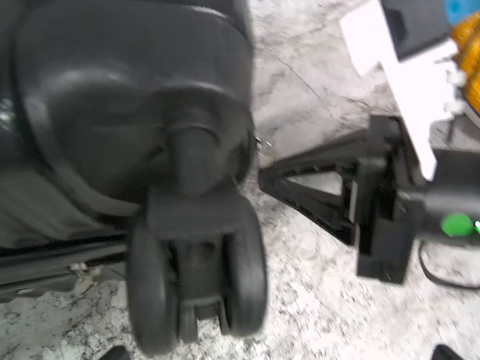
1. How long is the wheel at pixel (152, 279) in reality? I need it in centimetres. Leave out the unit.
3.8
